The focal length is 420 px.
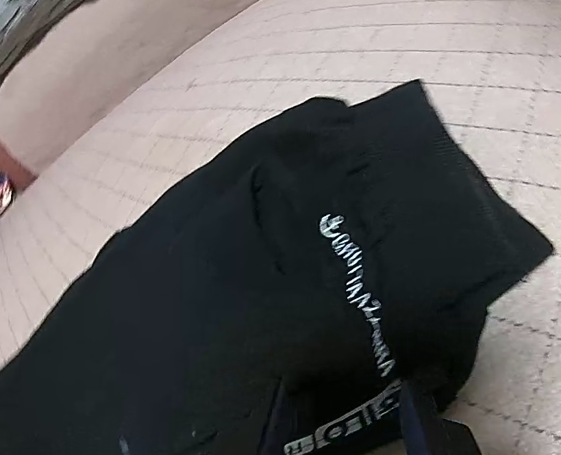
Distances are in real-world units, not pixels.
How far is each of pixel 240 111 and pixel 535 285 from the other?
279 millimetres

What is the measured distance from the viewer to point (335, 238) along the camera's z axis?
6.62 inches

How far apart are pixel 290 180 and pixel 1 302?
0.527m

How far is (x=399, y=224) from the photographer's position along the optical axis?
0.158 m

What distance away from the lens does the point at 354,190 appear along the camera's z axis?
0.567ft

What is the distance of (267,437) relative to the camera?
8.6 centimetres

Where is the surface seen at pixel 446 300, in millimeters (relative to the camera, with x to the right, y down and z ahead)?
(58, 25, 139)

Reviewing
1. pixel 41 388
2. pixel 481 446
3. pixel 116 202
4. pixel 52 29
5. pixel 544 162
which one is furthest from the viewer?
pixel 52 29

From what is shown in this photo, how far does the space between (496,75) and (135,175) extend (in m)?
0.338

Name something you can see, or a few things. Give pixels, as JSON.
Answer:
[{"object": "pants", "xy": [239, 326]}]

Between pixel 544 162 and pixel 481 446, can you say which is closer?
pixel 481 446

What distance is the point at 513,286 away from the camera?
14.4cm

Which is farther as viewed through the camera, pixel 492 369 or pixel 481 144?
pixel 481 144

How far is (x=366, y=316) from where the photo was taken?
14.9cm

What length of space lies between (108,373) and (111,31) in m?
0.536

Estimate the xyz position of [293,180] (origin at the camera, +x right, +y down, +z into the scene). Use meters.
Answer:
(0.006, -0.021, 0.191)

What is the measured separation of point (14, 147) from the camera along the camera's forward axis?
684mm

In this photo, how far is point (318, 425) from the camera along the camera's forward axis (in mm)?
156
